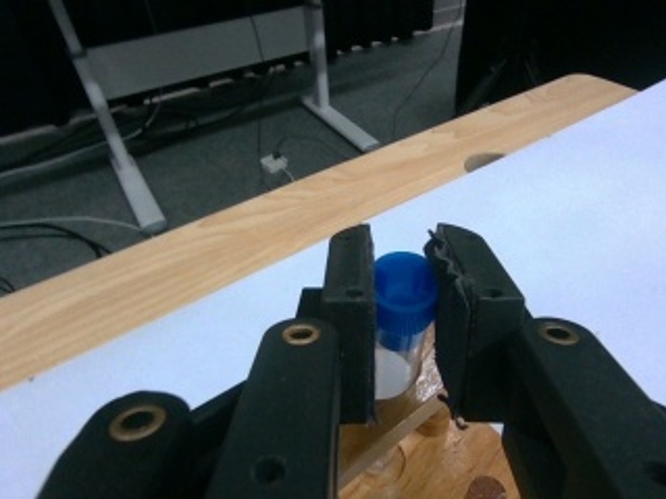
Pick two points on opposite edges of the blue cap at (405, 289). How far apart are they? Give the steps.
True span ≈ 2.0 cm
Opposite edges: (405, 252), (405, 348)
Span in the image = 348 - 252 = 96 px
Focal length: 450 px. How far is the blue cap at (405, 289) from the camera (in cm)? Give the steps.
Depth = focal length * true span / span in the image = 450 * 2.0 / 96 = 9.4 cm
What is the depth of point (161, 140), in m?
1.64
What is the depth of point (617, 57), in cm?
108.9
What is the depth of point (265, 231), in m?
0.33
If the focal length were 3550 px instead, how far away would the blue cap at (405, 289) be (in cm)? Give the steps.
Depth = focal length * true span / span in the image = 3550 * 2.0 / 96 = 74.0 cm
